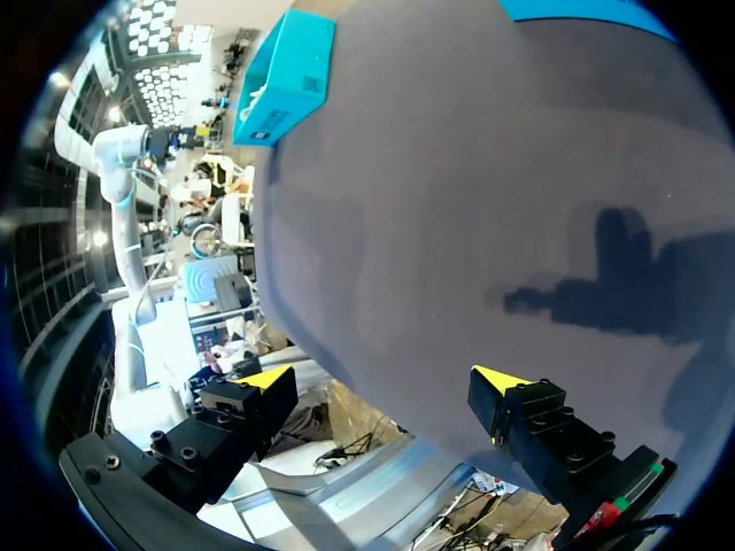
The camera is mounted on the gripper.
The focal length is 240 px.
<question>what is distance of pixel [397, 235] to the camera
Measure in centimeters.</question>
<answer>about 33.3 cm</answer>
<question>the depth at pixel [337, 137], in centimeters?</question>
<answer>about 39.4 cm</answer>
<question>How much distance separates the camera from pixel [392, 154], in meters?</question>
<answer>about 0.311 m</answer>
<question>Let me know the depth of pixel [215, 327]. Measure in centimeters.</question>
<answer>about 428.3 cm</answer>
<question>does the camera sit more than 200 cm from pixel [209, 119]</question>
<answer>yep</answer>
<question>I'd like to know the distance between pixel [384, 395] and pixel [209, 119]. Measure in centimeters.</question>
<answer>about 847.0 cm</answer>
